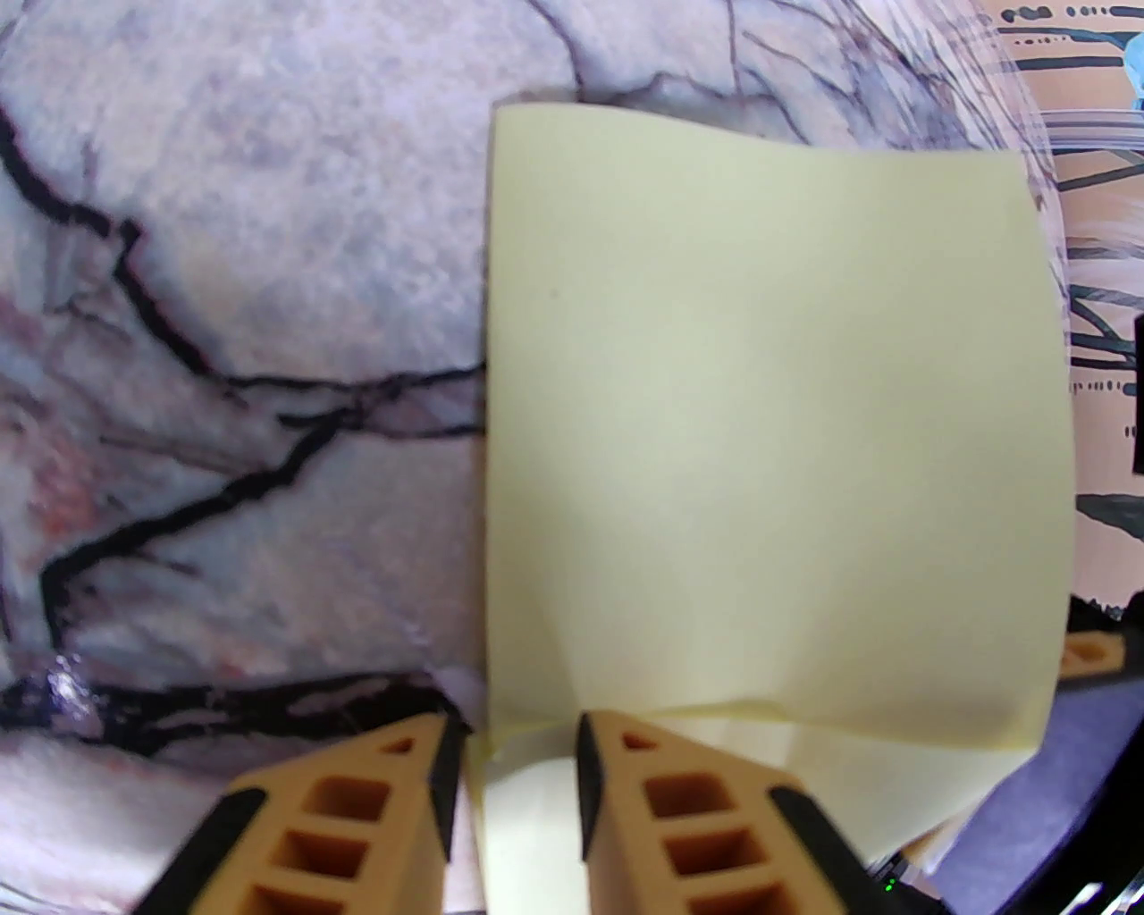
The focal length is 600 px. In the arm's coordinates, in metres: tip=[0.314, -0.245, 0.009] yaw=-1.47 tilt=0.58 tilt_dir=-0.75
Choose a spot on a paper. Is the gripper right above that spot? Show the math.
Paper: at (780, 458)
Spot straight below the gripper: (478, 706)
Offset right in the picture ≈ 0.060 m
Offset up in the picture ≈ 0.040 m
Picture right, in the arm's axes = (cos(yaw), sin(yaw)) = (cos(-1.47), sin(-1.47)) = (0.101, -0.995)
Picture up, in the arm's axes = (-sin(yaw), cos(yaw)) = (0.995, 0.101)
Move = offset right · picture right + offset up · picture up = 0.060 · (0.101, -0.995) + 0.040 · (0.995, 0.101) = (0.046, -0.056) m
Goal = tip + move = (0.314, -0.245) + (0.046, -0.056) = (0.360, -0.301) m
Length of the move = √(0.046² + (-0.056)²) = 0.072 m
Lined up (within 0.02 m)? 0.072 ≥ 0.02, so no
